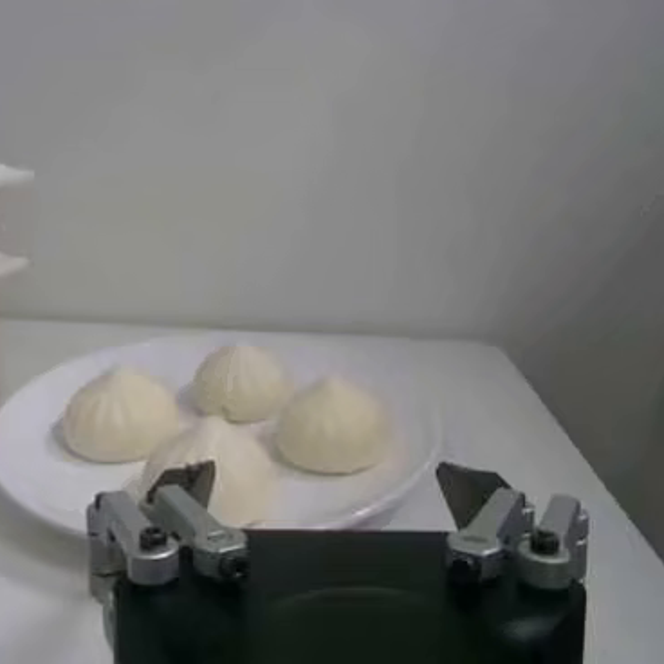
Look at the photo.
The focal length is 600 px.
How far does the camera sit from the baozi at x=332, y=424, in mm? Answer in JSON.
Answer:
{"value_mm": 384}
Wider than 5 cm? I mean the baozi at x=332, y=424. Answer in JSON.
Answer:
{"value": true}
